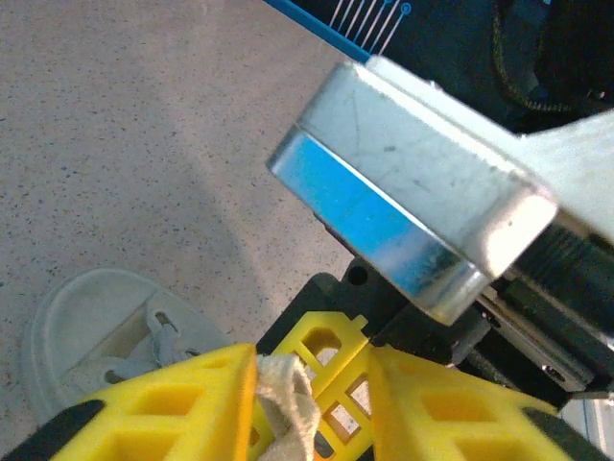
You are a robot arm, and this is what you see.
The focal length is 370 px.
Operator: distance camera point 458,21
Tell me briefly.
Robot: Depth: 0.628 meters.
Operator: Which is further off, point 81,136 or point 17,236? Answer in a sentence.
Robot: Point 81,136 is the more distant one.
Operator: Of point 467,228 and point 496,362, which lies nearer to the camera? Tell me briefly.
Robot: Point 467,228, by the look of it.
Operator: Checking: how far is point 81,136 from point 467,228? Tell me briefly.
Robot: ~0.375 meters
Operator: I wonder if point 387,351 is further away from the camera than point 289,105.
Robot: no
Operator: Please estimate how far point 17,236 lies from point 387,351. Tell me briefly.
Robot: About 0.289 meters, straight-line.
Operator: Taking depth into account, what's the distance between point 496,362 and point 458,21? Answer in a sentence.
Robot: I get 0.676 meters.
